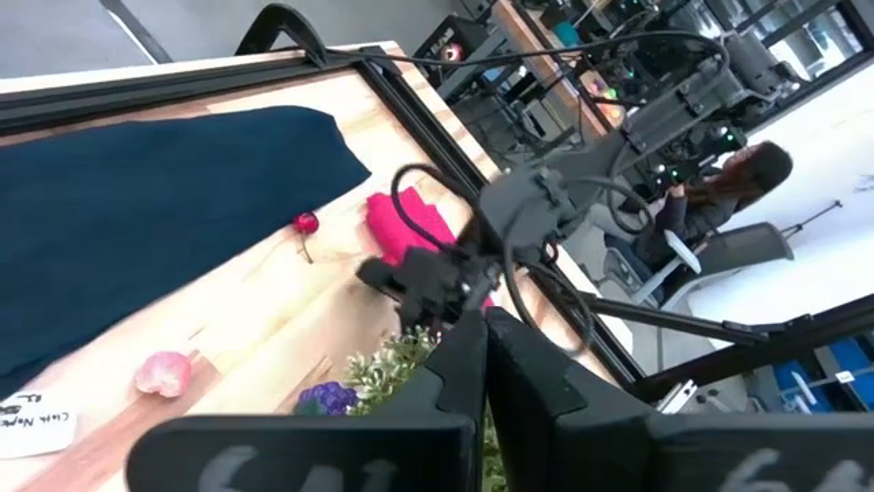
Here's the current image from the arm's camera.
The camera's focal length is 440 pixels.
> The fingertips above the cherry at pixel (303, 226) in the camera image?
No.
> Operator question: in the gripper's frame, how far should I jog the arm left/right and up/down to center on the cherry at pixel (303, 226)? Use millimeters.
Move 149 millimeters to the left and 73 millimeters down.
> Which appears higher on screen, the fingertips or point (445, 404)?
In the frame, the fingertips appear higher than point (445, 404).
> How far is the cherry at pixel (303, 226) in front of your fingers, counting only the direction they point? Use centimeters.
I'd say 32.7 centimeters.
